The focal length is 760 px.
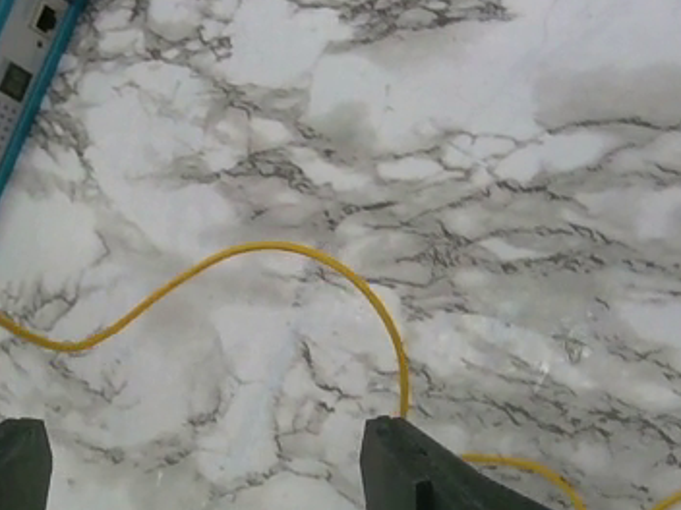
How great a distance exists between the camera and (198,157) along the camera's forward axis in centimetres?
33.2

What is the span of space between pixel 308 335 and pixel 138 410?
0.086 meters

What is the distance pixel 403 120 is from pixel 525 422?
0.383ft

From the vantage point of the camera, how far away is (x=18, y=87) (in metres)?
0.390

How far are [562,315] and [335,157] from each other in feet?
0.346

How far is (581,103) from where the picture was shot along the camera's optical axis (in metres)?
0.257

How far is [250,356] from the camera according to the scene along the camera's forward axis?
11.38 inches

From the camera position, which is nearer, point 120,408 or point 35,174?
point 120,408

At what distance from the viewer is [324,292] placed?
28.1 centimetres

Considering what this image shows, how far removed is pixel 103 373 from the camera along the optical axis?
0.324m

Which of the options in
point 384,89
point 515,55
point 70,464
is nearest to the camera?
point 515,55

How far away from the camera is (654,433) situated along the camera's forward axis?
217 millimetres

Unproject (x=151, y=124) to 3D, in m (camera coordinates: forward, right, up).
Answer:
(0.353, -0.088, 0.061)

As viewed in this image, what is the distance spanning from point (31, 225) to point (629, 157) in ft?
0.912

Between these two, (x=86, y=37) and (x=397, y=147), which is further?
(x=86, y=37)

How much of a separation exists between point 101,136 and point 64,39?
2.83 inches

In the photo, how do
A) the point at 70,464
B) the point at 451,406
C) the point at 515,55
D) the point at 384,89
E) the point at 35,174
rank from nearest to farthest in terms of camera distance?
1. the point at 451,406
2. the point at 515,55
3. the point at 384,89
4. the point at 70,464
5. the point at 35,174

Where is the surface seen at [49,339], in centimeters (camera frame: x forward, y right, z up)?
(34.7, -13.9, -3.9)

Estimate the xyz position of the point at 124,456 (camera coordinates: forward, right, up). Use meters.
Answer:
(0.304, -0.090, -0.084)

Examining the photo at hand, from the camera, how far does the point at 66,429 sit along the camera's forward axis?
0.325m

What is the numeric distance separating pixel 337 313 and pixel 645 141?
0.111m

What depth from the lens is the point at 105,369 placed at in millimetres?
324

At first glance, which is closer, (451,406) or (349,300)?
(451,406)
